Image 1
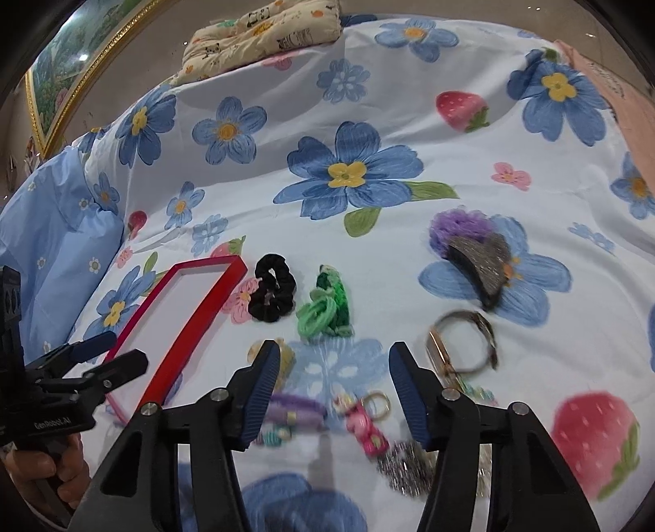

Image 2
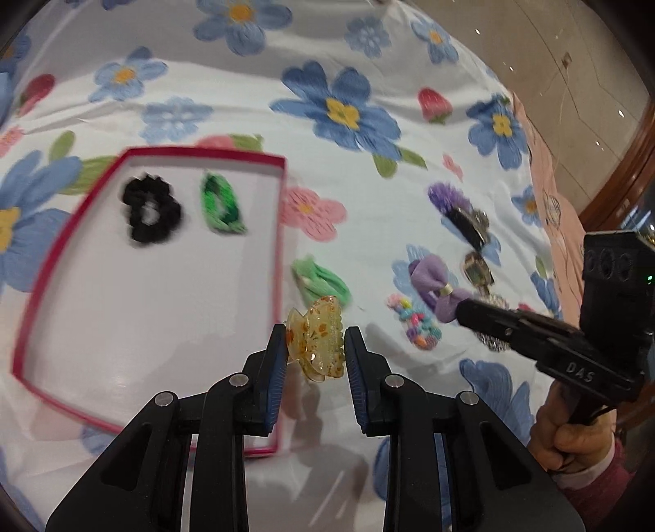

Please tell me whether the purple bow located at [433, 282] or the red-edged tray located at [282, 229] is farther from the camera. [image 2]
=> the red-edged tray
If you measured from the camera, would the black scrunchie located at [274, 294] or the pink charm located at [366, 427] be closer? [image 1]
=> the pink charm
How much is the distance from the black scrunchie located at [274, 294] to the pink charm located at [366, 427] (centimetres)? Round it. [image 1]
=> 18 cm
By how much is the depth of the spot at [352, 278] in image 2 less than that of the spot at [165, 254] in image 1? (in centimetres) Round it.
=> 27 cm
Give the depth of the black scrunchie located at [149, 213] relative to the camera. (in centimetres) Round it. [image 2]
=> 20 cm
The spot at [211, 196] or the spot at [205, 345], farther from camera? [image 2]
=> the spot at [211, 196]
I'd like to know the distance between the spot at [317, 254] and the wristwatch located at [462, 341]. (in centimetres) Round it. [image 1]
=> 21 cm
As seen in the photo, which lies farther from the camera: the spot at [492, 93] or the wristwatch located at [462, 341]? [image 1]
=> the spot at [492, 93]
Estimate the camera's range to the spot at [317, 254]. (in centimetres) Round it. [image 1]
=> 33 cm
